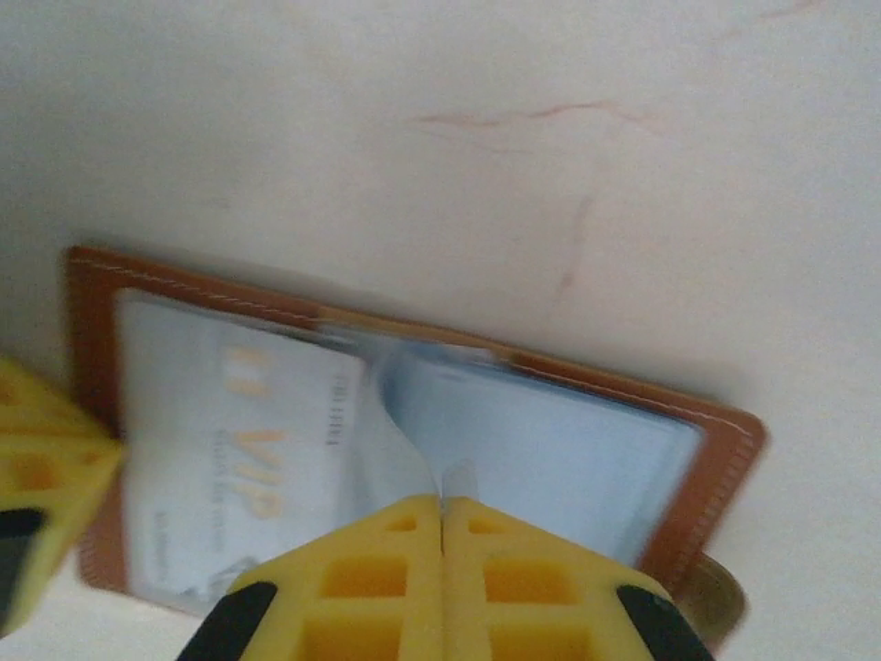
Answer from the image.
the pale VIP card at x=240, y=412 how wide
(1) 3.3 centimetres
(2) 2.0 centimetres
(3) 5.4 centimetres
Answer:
(3)
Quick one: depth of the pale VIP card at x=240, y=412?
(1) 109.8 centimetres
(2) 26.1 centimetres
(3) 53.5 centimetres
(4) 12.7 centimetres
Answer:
(4)
